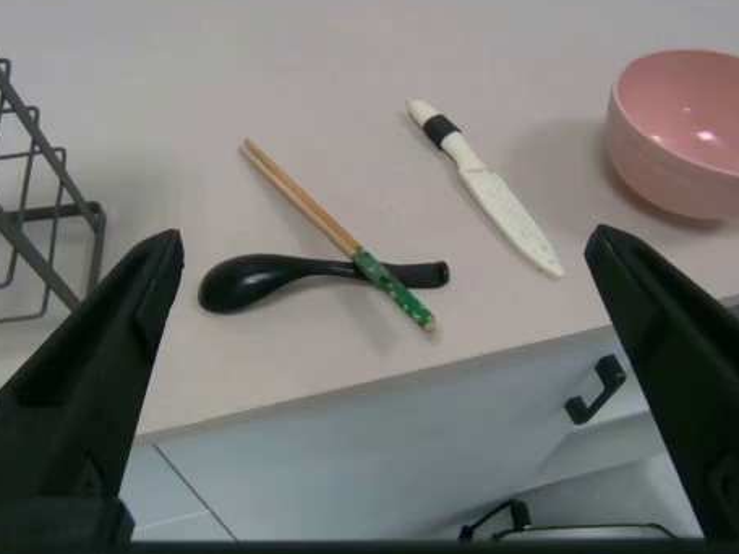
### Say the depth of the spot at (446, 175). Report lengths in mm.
approximately 431 mm

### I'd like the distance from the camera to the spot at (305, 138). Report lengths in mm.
approximately 459 mm

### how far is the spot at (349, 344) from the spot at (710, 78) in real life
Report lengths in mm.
approximately 355 mm

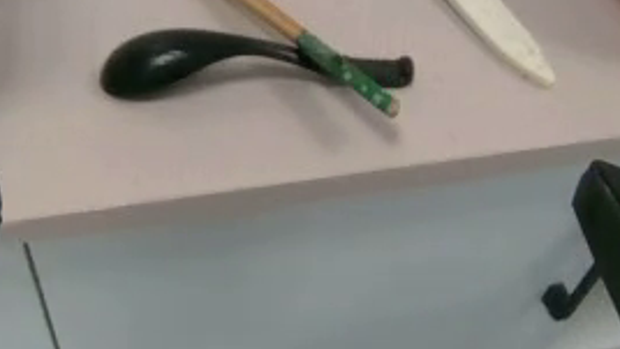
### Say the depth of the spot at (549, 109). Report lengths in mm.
approximately 418 mm

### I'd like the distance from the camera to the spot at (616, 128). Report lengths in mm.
approximately 414 mm

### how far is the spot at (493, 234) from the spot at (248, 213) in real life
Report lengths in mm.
approximately 179 mm

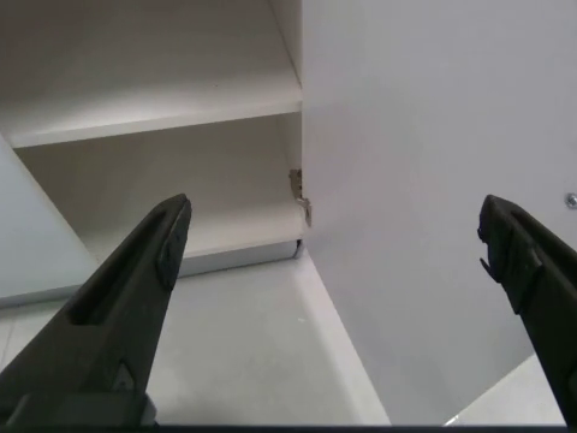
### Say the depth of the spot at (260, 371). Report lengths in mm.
approximately 692 mm

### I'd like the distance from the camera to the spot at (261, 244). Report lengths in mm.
approximately 727 mm

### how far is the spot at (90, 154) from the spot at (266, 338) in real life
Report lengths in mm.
approximately 538 mm

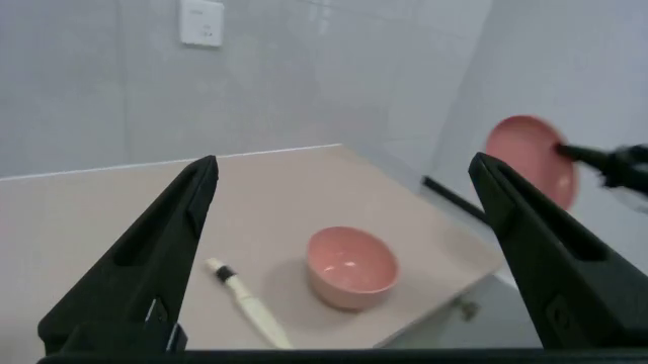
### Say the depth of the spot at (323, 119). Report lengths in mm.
approximately 1018 mm

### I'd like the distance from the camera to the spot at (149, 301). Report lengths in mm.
approximately 77 mm

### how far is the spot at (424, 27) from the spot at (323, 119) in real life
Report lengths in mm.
approximately 454 mm

